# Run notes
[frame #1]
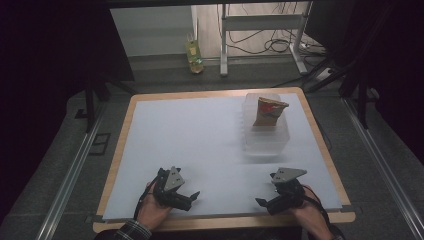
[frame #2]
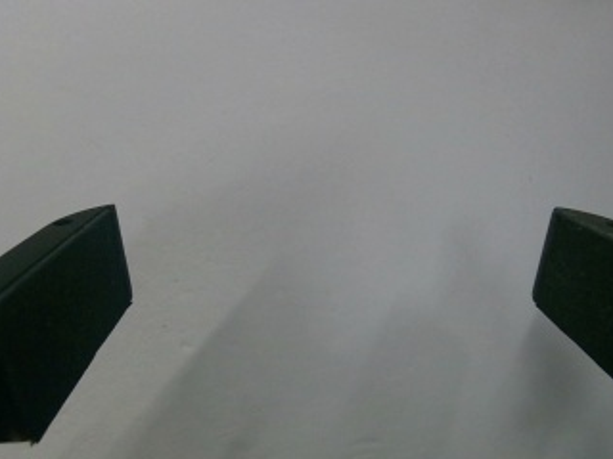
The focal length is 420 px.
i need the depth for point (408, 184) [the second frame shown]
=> Approx. 14.6 cm
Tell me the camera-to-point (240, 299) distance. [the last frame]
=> Approx. 13.0 cm
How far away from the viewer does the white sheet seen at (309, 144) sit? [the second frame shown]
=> Approx. 16.0 cm
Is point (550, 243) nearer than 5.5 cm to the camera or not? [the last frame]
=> No
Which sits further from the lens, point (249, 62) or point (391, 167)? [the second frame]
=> Point (249, 62)
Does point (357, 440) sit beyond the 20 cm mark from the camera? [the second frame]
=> No
